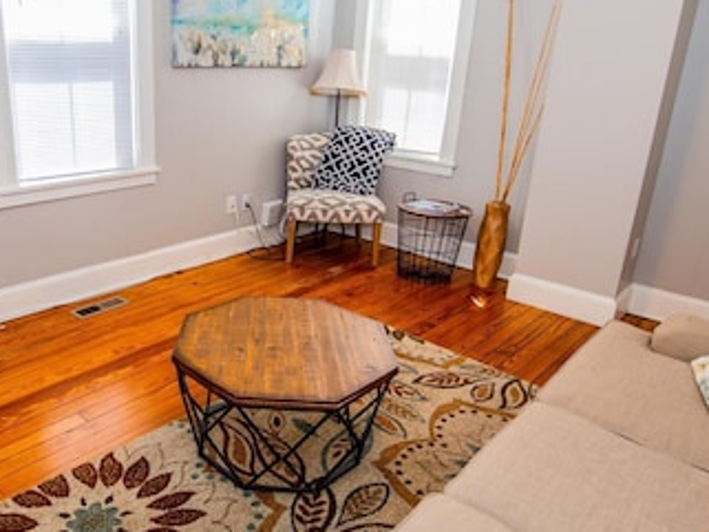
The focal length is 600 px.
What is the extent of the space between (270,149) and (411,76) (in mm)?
1129

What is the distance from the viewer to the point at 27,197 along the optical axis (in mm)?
2883

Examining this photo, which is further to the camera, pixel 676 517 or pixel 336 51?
pixel 336 51

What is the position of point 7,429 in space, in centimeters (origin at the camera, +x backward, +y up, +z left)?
(-214, -65, 137)

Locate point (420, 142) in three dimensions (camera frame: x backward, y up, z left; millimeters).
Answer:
(-4501, 902, -428)

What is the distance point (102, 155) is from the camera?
326cm

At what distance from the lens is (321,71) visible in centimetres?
454

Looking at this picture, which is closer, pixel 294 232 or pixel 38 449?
pixel 38 449

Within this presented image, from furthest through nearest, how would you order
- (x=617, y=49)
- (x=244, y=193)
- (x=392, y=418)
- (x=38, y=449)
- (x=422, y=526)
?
(x=244, y=193) > (x=617, y=49) > (x=392, y=418) > (x=38, y=449) > (x=422, y=526)

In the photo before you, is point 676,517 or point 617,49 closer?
point 676,517

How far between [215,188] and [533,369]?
2.24 meters

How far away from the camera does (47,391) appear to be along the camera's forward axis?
7.89ft

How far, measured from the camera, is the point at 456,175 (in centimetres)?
438

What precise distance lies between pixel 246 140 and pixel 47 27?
1587mm

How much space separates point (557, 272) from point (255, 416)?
7.00 ft

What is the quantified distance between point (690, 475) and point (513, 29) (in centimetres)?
299

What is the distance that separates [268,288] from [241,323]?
153 cm

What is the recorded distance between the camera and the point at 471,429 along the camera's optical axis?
8.37ft

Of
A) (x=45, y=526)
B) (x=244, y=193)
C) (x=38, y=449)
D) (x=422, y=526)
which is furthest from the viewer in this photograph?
(x=244, y=193)

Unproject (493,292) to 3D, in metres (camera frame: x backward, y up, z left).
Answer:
(-4.04, -0.16, -0.82)

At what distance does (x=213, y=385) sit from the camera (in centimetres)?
186

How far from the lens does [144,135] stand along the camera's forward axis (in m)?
3.41

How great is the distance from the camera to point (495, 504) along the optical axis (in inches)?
59.4
